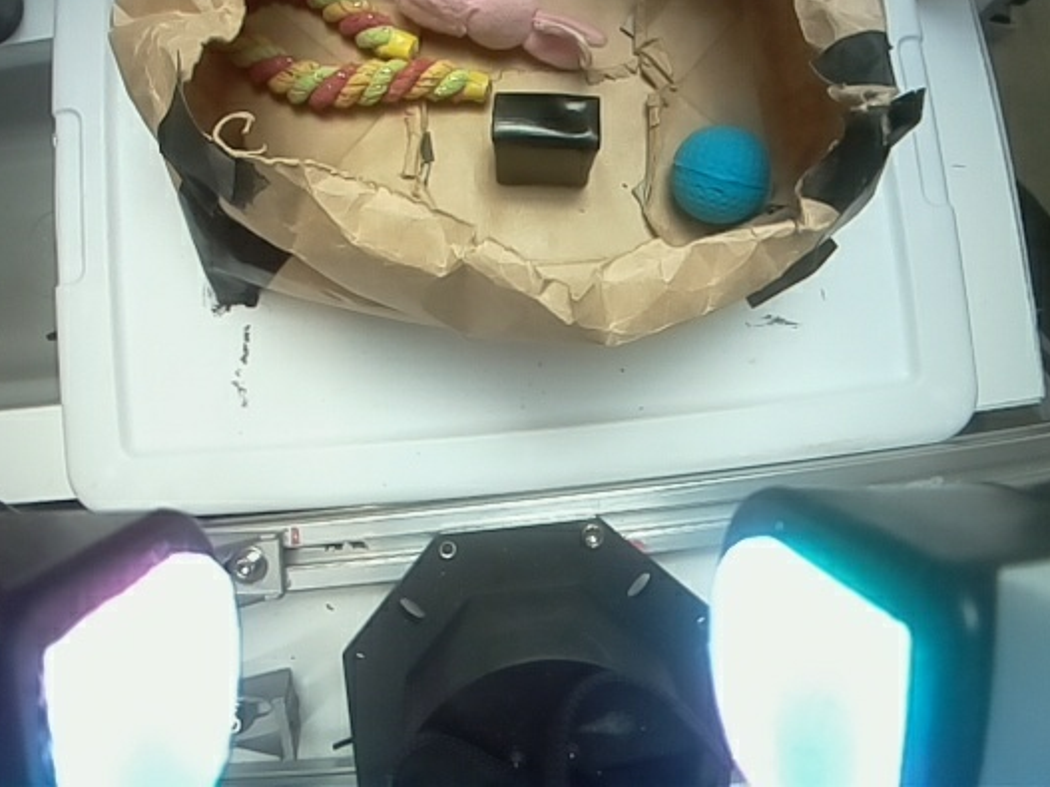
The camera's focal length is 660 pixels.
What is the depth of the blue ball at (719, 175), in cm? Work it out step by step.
True size: about 3.8 cm
Opposite edges: (672, 175), (770, 175)
Size in the image = 770 - 672 = 98 px
Distance from the camera = focal length * true size / size in the image = 660 * 3.8 / 98 = 25.6 cm
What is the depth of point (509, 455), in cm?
28.6
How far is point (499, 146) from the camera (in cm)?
26.2
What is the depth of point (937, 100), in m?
0.296
